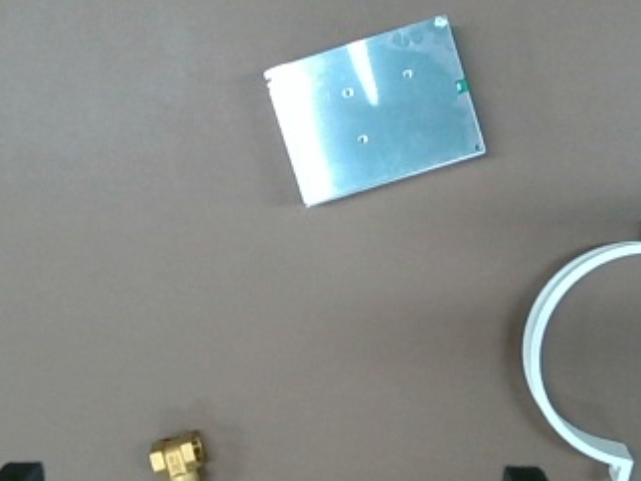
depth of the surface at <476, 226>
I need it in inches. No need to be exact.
The depth is 23 inches.
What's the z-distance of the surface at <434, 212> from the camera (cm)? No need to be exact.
About 57 centimeters.
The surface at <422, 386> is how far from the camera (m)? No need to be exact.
It's roughly 0.59 meters from the lens.
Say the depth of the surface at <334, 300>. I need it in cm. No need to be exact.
The camera is 58 centimeters from the surface at <334, 300>.
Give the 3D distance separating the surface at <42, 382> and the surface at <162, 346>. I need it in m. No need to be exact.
About 0.10 meters.
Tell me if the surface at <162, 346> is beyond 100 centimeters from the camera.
No.
